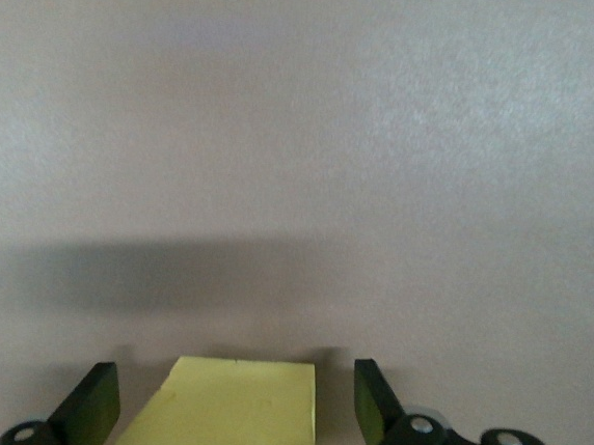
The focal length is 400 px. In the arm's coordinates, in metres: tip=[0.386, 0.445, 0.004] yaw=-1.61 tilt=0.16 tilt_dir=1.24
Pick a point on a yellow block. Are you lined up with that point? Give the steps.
Yellow block: pixel (225, 410)
Spot straight below the gripper: (237, 365)
Error right in the picture ≈ 0.003 m
Error up in the picture ≈ -0.002 m
Picture right, in the arm's axes = (cos(yaw), sin(yaw)) = (cos(-1.61), sin(-1.61)) = (-0.039, -0.999)
Picture up, in the arm's axes = (-sin(yaw), cos(yaw)) = (0.999, -0.039)
Move = error right · picture right + error up · picture up = 0.003 · (-0.039, -0.999) + (-0.002) · (0.999, -0.039) = (-0.002, -0.003) m
Goal = tip + move = (0.386, 0.445) + (-0.002, -0.003) = (0.384, 0.442) m
Length of the move = √((-0.002)² + (-0.003)²) = 0.004 m
Lined up (within 0.02 m)? 0.004 < 0.02, so yes
